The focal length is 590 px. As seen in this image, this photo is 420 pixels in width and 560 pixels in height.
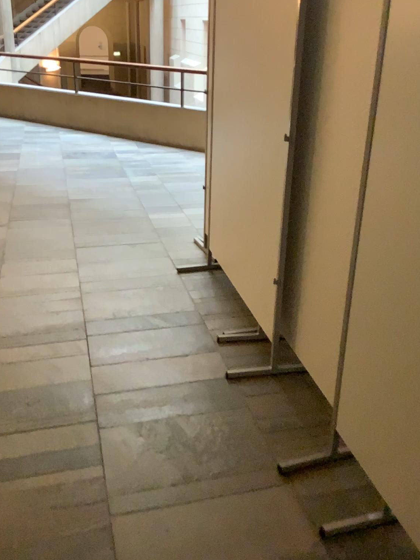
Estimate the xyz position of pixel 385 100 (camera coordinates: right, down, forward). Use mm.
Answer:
(476, -490, 1579)

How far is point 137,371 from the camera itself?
264 cm

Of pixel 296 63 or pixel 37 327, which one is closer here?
pixel 296 63

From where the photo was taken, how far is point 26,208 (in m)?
4.74

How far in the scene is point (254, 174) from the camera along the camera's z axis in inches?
103

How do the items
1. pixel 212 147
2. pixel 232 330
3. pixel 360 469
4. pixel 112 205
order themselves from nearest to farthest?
1. pixel 360 469
2. pixel 232 330
3. pixel 212 147
4. pixel 112 205

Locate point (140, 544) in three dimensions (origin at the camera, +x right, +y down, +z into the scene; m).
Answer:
(-0.21, 0.79, 1.78)

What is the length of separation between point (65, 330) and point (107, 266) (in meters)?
0.81

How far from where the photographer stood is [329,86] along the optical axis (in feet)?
6.56

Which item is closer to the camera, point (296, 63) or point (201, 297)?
point (296, 63)

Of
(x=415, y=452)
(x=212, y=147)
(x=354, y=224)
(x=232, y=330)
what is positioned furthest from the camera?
(x=212, y=147)

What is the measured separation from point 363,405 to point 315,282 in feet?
1.85

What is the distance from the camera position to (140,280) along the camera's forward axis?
352 centimetres

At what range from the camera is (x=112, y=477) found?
203 centimetres

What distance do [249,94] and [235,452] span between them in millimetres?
1539

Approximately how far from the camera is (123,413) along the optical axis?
92.9 inches

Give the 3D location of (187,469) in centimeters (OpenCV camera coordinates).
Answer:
(-8, 66, 208)

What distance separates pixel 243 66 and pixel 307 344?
135cm

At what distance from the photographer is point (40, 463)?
2.09m

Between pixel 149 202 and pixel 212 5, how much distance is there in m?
2.17

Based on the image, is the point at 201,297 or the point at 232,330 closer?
the point at 232,330

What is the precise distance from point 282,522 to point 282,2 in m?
1.81

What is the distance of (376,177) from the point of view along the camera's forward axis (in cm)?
166
